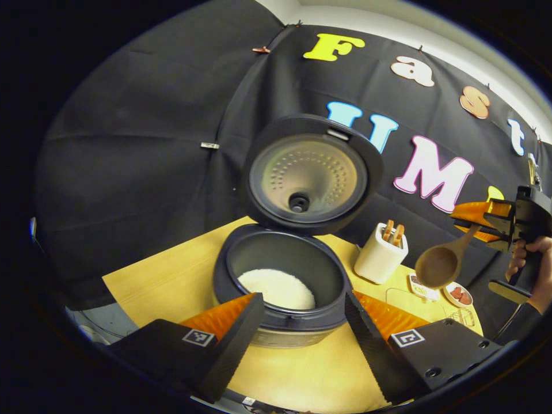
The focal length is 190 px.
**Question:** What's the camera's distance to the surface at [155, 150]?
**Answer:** approximately 23.4 inches

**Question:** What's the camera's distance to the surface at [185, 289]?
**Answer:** approximately 12.6 inches

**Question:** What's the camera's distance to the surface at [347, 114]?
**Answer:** approximately 26.9 inches

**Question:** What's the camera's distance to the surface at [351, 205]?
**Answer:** approximately 13.0 inches

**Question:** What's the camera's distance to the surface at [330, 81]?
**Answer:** approximately 26.2 inches

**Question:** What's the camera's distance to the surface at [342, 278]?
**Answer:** approximately 10.9 inches

